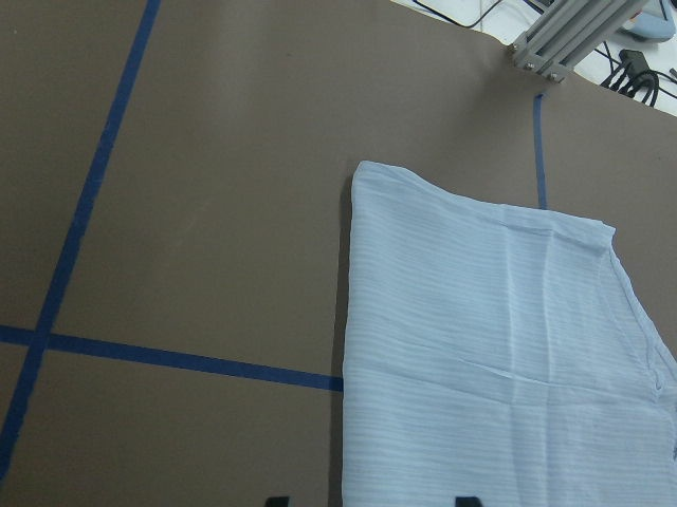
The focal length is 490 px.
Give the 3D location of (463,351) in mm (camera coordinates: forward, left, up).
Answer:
(402, -102, -78)

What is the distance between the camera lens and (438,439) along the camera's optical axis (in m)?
0.37

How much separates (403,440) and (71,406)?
22.2cm

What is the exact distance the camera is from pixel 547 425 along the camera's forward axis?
1.335ft

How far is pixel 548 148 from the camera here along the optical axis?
528mm

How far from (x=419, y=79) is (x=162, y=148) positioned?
0.27m

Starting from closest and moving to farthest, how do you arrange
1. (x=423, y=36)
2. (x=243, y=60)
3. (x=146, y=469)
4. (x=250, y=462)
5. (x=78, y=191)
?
(x=146, y=469) < (x=250, y=462) < (x=78, y=191) < (x=243, y=60) < (x=423, y=36)

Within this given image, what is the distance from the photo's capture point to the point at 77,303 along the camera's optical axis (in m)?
0.32

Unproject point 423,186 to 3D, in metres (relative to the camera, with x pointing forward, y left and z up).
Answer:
(0.449, -0.077, 0.064)

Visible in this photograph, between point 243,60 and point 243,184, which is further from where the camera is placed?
point 243,60

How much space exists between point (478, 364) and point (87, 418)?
0.29 m

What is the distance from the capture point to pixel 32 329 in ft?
0.99

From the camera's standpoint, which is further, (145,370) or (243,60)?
(243,60)

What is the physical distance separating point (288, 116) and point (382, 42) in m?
0.15

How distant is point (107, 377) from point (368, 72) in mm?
350

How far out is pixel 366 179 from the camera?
0.43 metres

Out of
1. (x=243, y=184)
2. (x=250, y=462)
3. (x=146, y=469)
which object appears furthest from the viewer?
(x=243, y=184)

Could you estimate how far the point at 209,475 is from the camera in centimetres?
30.9

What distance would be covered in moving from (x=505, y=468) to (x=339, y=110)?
331mm

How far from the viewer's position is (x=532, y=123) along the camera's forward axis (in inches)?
20.98

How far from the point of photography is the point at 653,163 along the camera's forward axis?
0.58 m

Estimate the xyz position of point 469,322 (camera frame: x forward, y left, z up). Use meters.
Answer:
(0.414, -0.109, -0.056)

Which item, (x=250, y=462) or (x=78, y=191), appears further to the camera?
(x=78, y=191)
